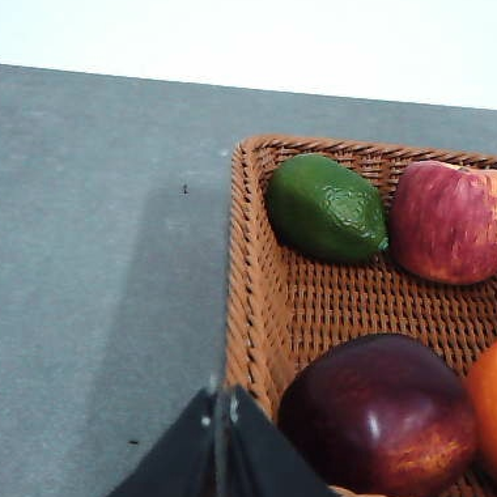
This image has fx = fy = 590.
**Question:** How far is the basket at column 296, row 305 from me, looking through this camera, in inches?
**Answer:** 13.1 inches

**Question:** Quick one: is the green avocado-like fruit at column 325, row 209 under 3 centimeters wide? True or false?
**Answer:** false

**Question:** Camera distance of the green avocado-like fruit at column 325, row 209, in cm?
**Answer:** 34.6 centimeters

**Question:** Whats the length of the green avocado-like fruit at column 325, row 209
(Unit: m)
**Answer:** 0.082 meters

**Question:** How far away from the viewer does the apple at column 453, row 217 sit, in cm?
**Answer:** 32.4 centimeters

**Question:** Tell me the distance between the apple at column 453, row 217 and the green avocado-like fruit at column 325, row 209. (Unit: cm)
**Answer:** 7.0 centimeters

